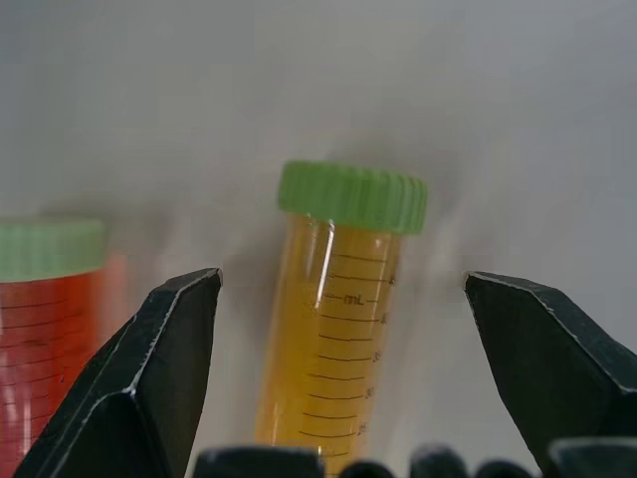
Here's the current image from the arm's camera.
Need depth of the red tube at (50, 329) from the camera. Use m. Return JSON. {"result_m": 0.10}
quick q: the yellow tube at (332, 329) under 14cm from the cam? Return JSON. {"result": true}
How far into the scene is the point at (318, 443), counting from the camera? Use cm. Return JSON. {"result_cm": 9}
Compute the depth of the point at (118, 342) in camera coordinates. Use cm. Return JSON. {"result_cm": 6}
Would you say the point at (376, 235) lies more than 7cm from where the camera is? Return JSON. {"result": true}
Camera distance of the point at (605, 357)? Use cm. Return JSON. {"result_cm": 6}
